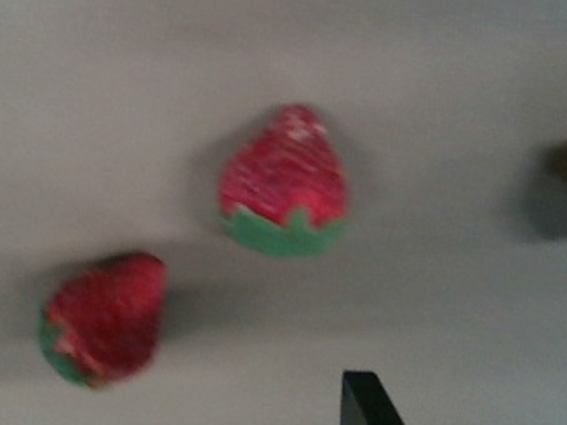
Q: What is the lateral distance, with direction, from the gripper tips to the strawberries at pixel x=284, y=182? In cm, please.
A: 3.2 cm right.
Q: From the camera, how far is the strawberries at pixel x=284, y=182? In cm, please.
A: Roughly 15.8 cm.
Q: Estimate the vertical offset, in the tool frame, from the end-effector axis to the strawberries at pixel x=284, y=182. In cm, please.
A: 5.0 cm up.
